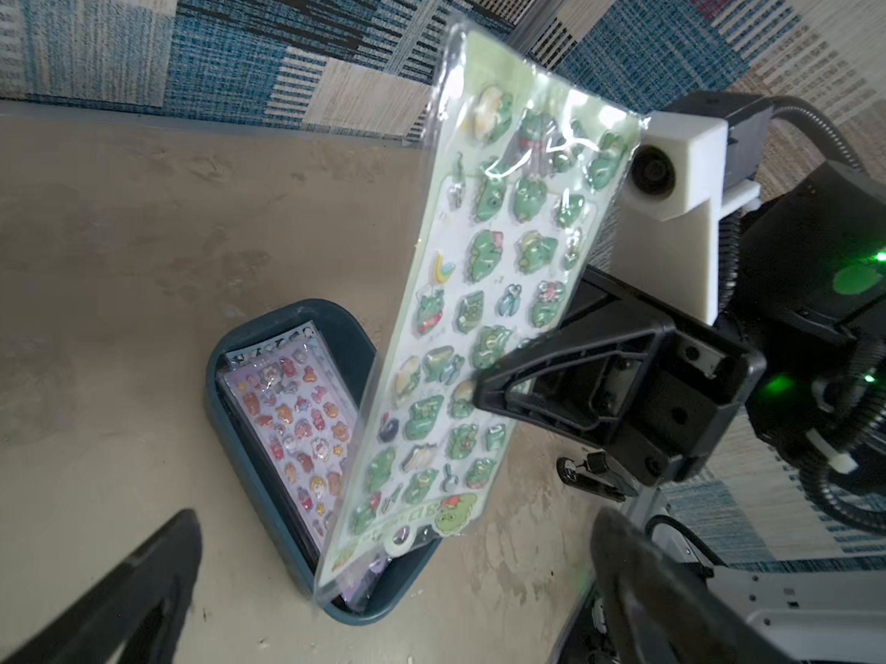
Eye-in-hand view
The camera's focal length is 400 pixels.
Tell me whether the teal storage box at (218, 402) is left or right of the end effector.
left

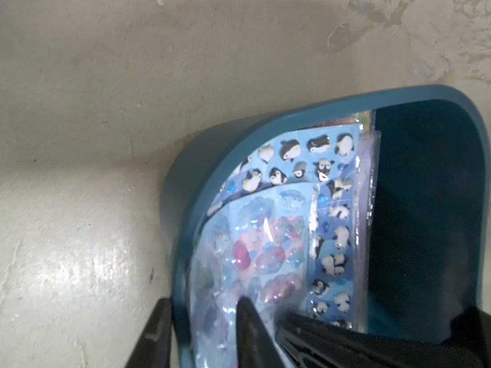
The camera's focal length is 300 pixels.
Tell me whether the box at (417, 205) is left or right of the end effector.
right

